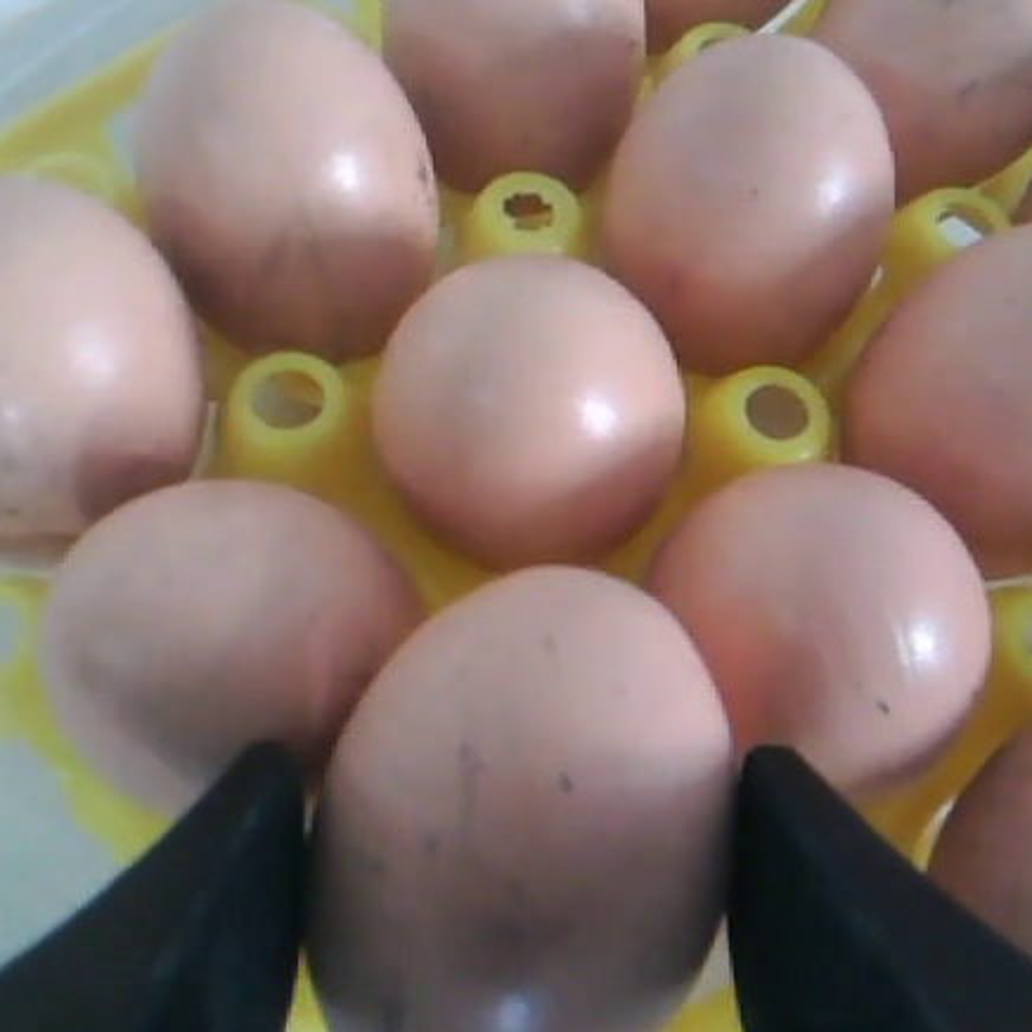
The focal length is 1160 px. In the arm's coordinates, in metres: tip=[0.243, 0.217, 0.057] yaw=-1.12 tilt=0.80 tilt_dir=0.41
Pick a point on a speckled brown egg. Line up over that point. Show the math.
Speckled brown egg: pixel (521, 853)
Going straight down, the gripper lands at: (520, 828)
Gap right in the picture ≈ -0.002 m
Gap up in the picture ≈ -0.006 m
Picture right, in the arm's axes = (cos(yaw), sin(yaw)) = (cos(-1.12), sin(-1.12)) = (0.436, -0.900)
Picture up, in the arm's axes = (-sin(yaw), cos(yaw)) = (0.900, 0.436)
Move = gap right × picture right + gap up × picture up = -0.002 × (0.436, -0.900) + (-0.006) × (0.900, 0.436) = (-0.006, -0.001) m
Goal = tip + move = (0.243, 0.217) + (-0.006, -0.001) = (0.237, 0.216) m
Distance to move = √((-0.006)² + (-0.001)²) = 0.006 m
Lined up to begin with (within 0.02 m)? 0.006 < 0.02, so yes
